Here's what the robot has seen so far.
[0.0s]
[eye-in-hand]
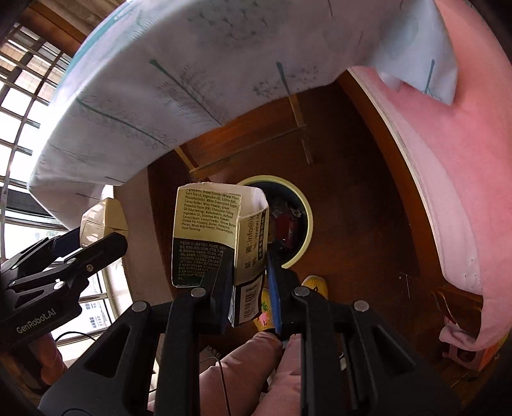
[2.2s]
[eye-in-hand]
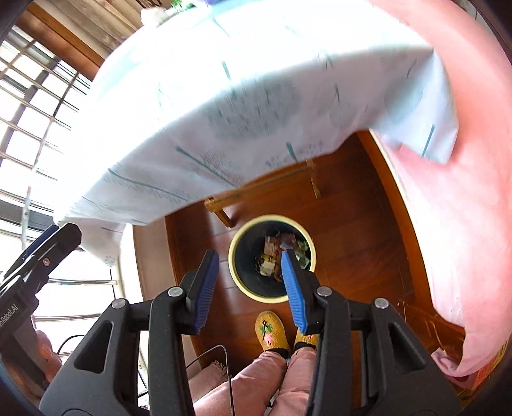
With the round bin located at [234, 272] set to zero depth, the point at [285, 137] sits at -12.6 inches.
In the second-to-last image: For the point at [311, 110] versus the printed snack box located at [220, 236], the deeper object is the point at [311, 110].
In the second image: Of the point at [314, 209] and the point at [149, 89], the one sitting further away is the point at [314, 209].
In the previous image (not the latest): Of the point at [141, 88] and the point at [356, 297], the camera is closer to the point at [141, 88].
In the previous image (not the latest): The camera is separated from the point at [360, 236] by 24.5 inches.
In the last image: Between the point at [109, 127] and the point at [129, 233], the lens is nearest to the point at [109, 127].
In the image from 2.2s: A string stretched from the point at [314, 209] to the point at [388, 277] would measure 16.6 inches.
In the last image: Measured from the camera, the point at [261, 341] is 24.7 inches away.
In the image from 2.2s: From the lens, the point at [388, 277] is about 23.1 inches away.
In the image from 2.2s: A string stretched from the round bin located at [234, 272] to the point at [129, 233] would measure 16.6 inches.
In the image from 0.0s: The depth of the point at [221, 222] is 5.2 inches.
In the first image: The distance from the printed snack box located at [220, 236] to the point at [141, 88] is 6.5 inches.
